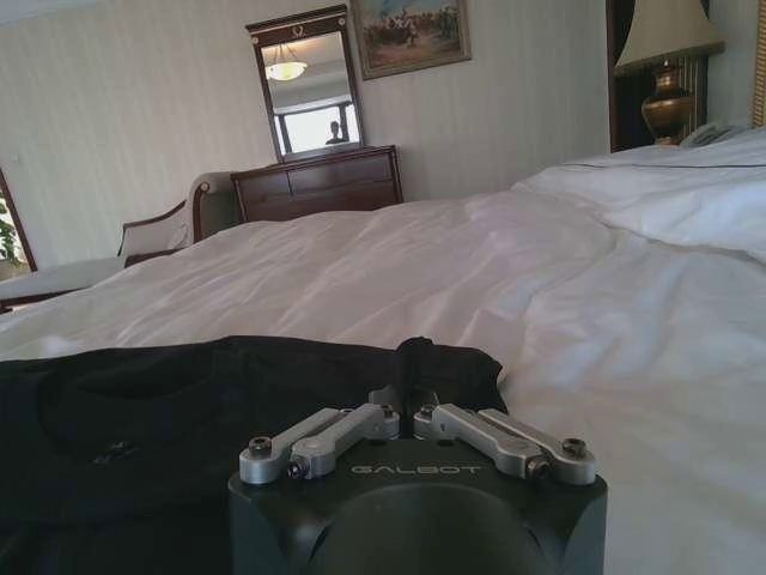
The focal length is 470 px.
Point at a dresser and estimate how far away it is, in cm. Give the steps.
Location: (357, 180)
Endpoints: (239, 202), (399, 173)
Apparent size = sqrt((399 - 239)^2 + (202 - 173)^2) = 163 px
Actual size ≈ 114.2 cm
Distance from the camera = focal length * actual size / apparent size = 470 * 114.2 / 163 = 329.3 cm
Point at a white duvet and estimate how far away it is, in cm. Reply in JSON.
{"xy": [607, 278], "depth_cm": 49.4}
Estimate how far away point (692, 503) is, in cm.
22.2
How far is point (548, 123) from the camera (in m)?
3.45
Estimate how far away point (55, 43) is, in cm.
355.3
